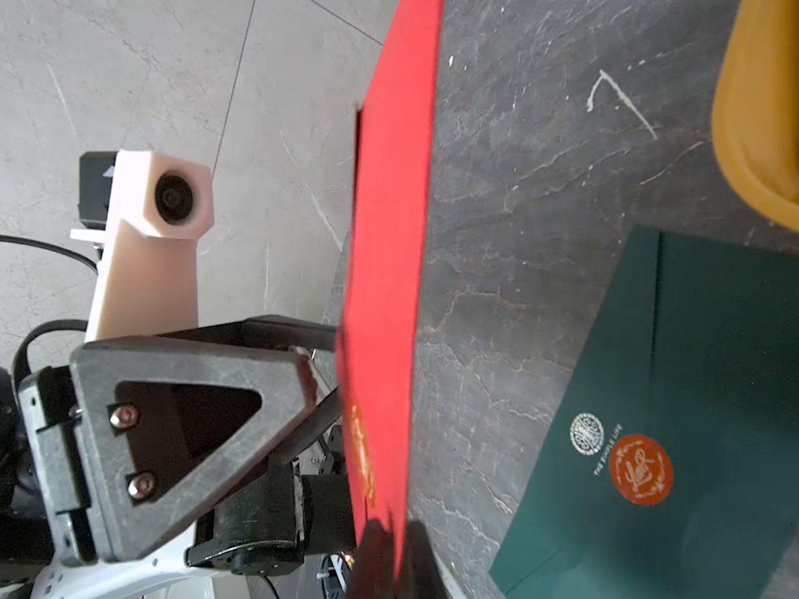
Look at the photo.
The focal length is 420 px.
in camera coordinates (x right, y down, z forward), what is the position of the dark green envelope? use m.
=> (0.148, 0.019, 0.182)
Along the camera axes (x right, y down, z forward), how far is the round orange-red seal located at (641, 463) from the camera in each direction? Give signed values in m.
=> (0.119, 0.076, 0.207)
